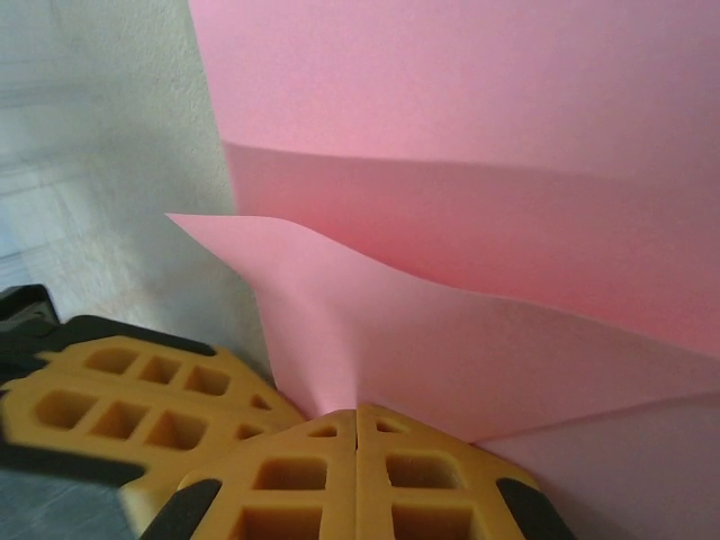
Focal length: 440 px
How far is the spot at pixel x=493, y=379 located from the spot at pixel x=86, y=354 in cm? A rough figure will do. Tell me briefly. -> Roughly 9 cm.
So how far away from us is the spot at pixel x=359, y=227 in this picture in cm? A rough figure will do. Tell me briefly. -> Somewhere near 7 cm.
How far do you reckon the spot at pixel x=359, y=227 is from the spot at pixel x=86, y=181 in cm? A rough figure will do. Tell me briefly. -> Close to 16 cm.
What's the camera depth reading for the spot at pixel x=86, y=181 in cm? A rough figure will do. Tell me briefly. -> Estimated at 18 cm.
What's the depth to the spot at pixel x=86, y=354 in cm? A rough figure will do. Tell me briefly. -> Somewhere near 11 cm.
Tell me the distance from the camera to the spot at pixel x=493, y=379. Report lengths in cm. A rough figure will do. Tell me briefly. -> Roughly 6 cm.
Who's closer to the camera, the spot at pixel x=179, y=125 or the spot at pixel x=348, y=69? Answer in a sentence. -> The spot at pixel x=348, y=69 sits closer.
